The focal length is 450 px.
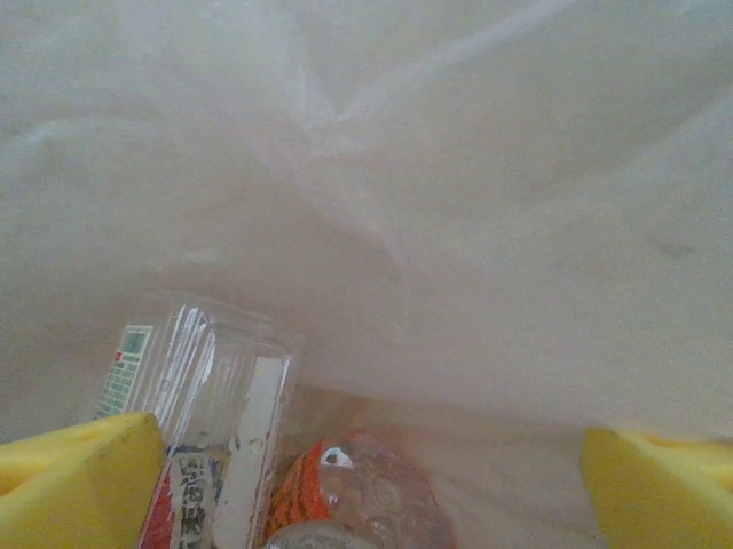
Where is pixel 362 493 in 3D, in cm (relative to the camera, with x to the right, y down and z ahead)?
(-0.1, 7.5, 15.4)

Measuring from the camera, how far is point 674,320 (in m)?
0.080

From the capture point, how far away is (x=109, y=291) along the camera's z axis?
0.176 meters

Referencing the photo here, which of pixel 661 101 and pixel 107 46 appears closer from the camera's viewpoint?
pixel 661 101

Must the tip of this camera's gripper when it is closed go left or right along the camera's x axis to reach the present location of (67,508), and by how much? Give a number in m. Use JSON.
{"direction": "left", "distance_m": 0.046}

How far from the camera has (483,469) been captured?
14.1cm

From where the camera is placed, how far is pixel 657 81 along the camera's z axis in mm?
60

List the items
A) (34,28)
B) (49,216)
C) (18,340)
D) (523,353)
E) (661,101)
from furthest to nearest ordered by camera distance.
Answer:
(18,340) > (49,216) > (523,353) > (34,28) > (661,101)

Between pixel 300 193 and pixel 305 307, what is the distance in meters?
0.053

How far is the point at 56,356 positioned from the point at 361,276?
14.2 centimetres

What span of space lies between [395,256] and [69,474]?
0.085m

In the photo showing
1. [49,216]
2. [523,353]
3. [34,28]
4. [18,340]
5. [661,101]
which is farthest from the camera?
[18,340]

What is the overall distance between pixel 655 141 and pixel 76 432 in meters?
0.106

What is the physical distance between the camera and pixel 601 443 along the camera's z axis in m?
0.086

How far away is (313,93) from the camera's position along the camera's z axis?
0.089m

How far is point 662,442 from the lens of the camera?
78 millimetres

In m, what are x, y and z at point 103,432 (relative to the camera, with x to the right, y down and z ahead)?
(-0.046, 0.028, 0.079)

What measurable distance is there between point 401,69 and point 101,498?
0.089 m

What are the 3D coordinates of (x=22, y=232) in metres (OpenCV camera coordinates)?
(-0.106, -0.013, 0.138)

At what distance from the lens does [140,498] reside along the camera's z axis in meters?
0.087

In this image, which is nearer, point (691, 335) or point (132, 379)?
point (691, 335)

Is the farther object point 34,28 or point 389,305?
point 389,305

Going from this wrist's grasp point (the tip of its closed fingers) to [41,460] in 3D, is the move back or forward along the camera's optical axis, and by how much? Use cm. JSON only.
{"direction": "back", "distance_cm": 2.3}

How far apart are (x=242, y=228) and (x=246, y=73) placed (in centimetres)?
6.4

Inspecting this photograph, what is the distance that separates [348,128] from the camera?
0.095 metres

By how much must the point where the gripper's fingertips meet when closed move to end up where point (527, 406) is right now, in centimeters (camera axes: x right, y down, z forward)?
(4.0, 0.0, 1.9)

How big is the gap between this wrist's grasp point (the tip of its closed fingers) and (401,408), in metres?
0.066
